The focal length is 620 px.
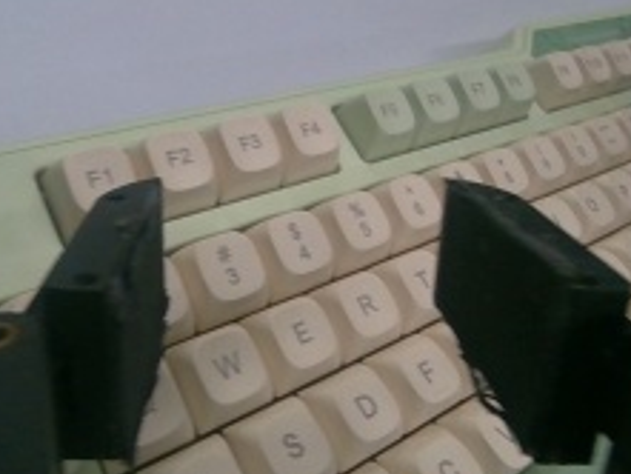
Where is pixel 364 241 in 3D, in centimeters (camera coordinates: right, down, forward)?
(1.1, 0.1, 15.0)

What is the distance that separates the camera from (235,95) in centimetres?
21.1

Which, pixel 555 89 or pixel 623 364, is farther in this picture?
pixel 555 89

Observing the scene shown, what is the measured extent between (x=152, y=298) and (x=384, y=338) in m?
0.071

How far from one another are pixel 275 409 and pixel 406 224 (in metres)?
0.060

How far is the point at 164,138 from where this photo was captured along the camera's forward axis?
0.443 ft

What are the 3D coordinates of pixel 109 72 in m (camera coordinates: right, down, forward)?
(-0.067, -0.053, 0.193)

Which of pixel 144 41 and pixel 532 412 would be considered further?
pixel 144 41

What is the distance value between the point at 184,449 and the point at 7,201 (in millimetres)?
62

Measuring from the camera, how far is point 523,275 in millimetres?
82

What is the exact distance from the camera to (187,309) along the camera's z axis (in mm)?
122

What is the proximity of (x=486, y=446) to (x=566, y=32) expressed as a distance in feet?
0.603

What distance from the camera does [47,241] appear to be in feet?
0.402

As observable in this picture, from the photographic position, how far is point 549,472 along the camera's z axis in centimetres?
14.3

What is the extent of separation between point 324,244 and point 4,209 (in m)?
0.070

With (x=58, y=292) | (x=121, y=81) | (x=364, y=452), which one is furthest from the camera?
(x=121, y=81)

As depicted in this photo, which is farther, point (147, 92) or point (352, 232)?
point (147, 92)

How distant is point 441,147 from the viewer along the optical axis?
18.8 cm

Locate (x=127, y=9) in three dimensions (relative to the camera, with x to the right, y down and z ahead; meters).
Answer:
(-0.067, -0.081, 0.212)

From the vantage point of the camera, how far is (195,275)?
12.6 cm

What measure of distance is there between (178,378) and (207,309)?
16 millimetres

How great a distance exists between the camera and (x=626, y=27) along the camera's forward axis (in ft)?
0.917

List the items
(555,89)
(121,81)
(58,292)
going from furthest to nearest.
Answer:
(555,89)
(121,81)
(58,292)
